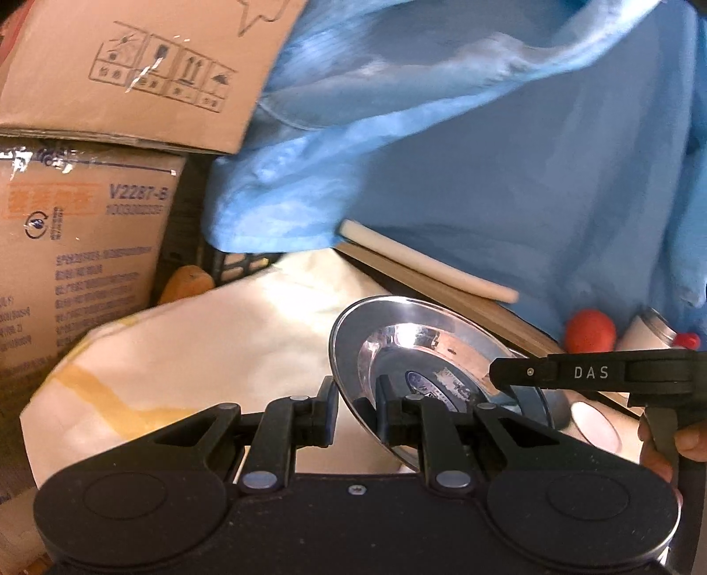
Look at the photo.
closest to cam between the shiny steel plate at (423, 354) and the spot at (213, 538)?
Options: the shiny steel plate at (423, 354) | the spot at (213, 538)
the spot at (213, 538)
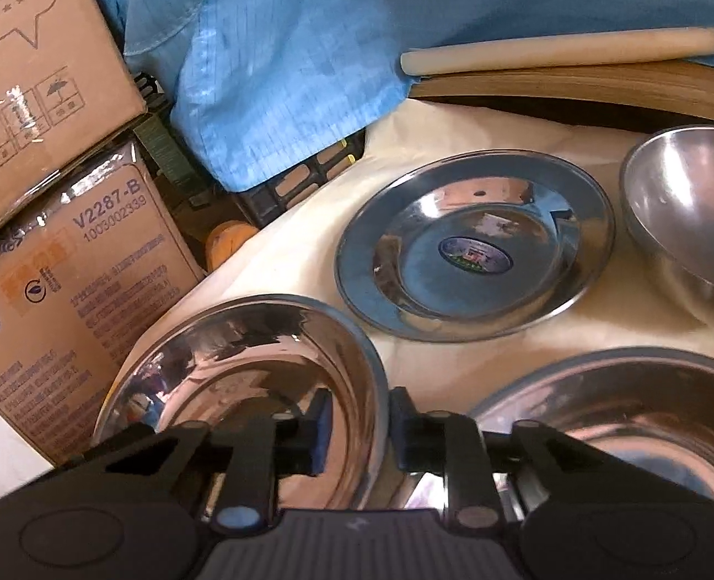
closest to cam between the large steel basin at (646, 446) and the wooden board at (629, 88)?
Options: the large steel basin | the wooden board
the large steel basin
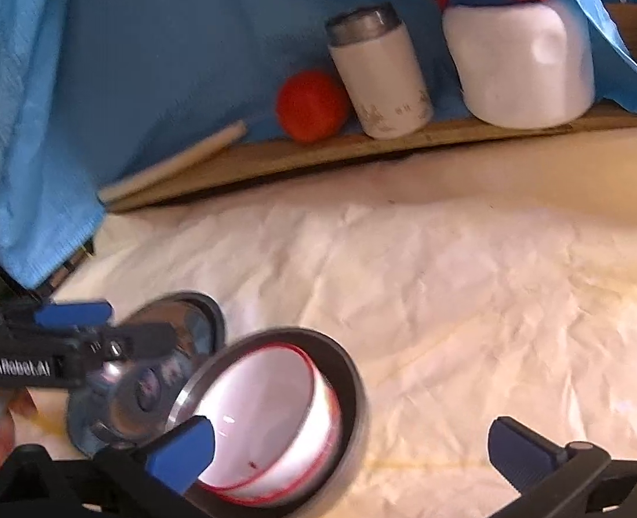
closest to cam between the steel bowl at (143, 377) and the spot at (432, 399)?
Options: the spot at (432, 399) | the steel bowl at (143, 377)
the spot at (432, 399)
